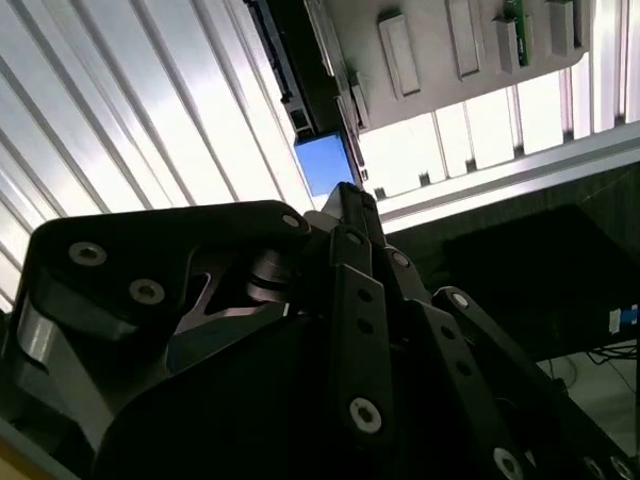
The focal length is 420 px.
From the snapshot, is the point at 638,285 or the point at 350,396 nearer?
the point at 350,396

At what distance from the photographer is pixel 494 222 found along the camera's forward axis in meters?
1.30

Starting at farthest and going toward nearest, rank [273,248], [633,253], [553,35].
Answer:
[633,253]
[553,35]
[273,248]

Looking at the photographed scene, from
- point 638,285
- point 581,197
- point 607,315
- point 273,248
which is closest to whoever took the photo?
point 273,248

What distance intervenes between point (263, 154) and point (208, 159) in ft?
0.15

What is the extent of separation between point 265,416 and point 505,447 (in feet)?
0.13

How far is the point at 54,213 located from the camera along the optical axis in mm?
382

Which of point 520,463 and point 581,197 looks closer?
point 520,463

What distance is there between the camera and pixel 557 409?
9.0 cm

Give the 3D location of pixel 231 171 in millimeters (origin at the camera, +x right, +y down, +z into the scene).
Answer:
(-75, -58, 360)

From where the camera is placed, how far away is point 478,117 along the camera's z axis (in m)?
0.33

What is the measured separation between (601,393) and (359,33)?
194.0 centimetres

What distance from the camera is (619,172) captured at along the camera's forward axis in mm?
1197

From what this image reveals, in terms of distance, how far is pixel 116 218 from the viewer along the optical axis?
0.09 metres

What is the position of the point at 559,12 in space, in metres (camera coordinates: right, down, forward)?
(0.155, -0.147, 0.268)

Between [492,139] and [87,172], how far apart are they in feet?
1.12

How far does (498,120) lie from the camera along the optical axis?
0.33 meters

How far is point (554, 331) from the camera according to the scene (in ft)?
3.53

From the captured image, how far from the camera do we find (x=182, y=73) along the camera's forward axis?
31.5cm

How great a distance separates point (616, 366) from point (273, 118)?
1795mm

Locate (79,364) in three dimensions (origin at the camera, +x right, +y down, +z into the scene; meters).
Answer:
(-0.040, 0.021, 0.070)

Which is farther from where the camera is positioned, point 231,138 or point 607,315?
point 607,315

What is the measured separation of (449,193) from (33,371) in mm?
340
